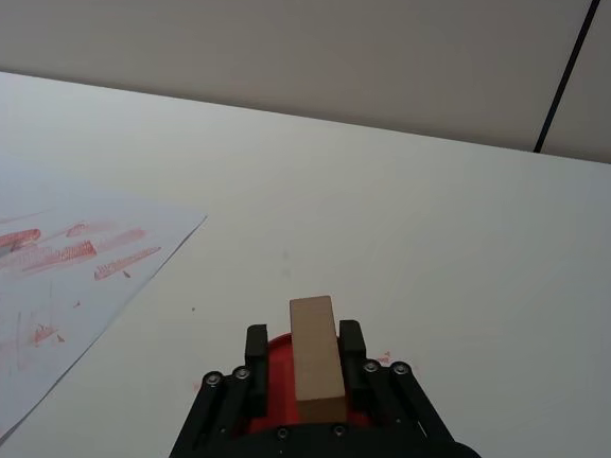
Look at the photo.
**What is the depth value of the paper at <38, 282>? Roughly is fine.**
0.25 meters

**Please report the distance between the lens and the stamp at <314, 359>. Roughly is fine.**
0.15 meters

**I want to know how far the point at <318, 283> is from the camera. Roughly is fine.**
0.24 meters

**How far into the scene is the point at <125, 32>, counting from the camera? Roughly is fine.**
0.42 meters

